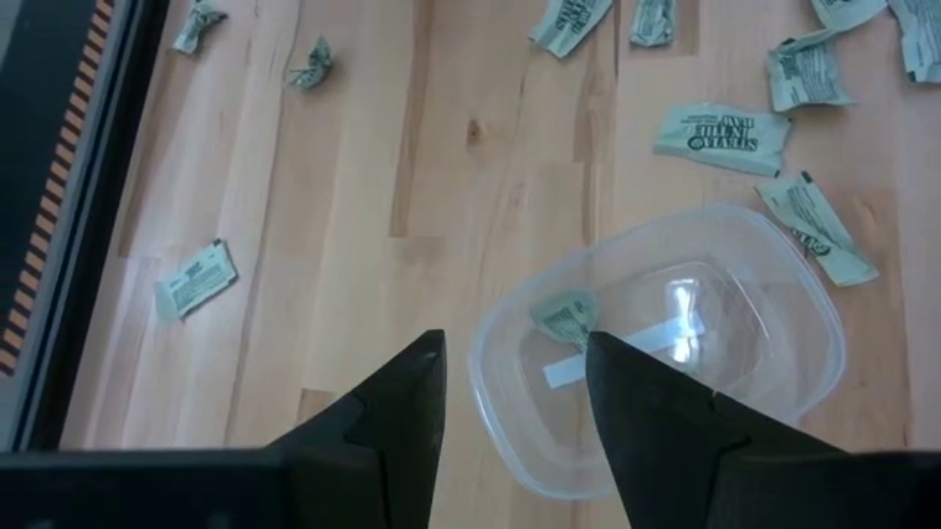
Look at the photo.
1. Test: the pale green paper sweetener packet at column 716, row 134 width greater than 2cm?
Yep
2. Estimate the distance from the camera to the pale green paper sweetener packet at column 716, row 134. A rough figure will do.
Approximately 25cm
